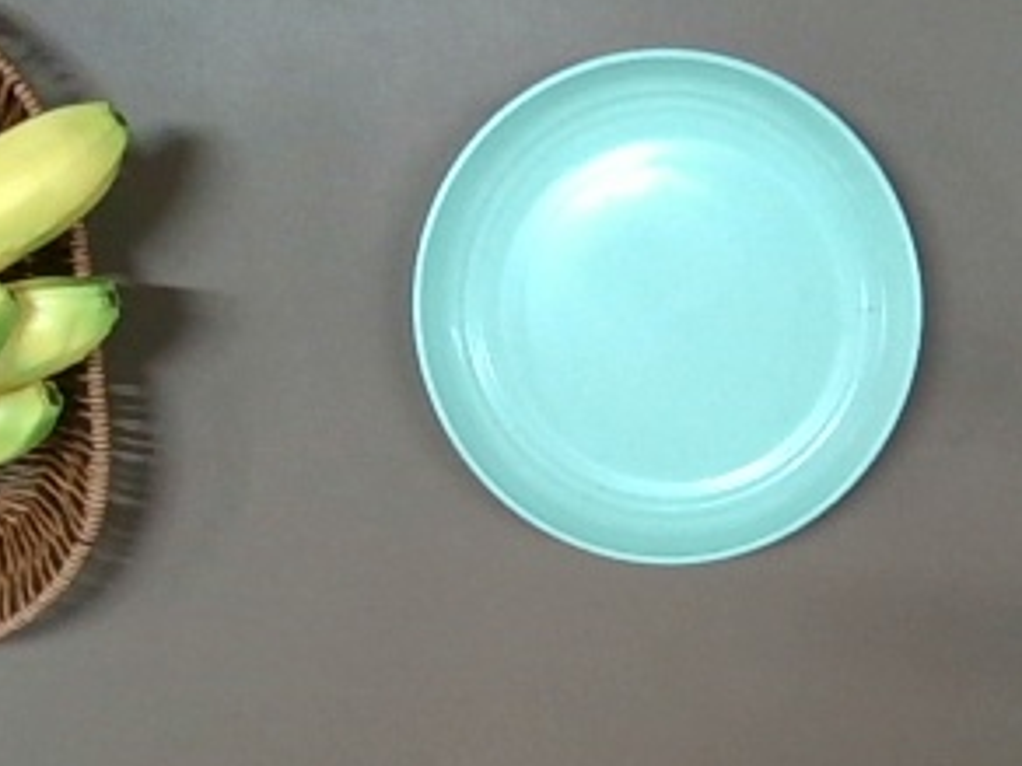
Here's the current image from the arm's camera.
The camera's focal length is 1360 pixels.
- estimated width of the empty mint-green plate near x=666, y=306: 20.0 cm
